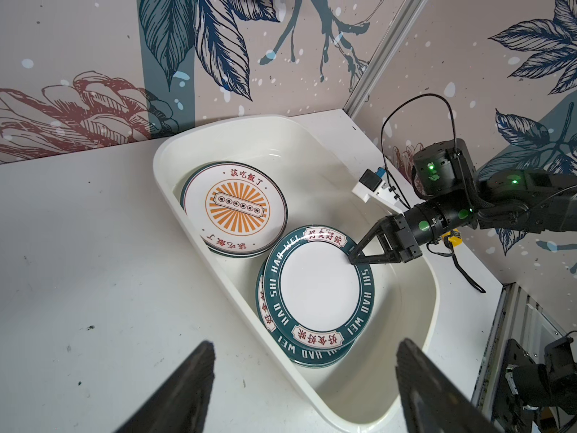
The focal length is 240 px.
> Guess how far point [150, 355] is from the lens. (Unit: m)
0.304 m
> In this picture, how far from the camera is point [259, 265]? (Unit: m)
0.406 m
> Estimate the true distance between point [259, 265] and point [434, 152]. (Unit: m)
0.312 m
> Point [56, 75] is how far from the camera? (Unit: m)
0.343 m
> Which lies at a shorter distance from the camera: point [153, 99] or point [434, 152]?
point [434, 152]
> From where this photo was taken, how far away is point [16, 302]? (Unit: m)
0.290 m
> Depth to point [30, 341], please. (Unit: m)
0.278 m
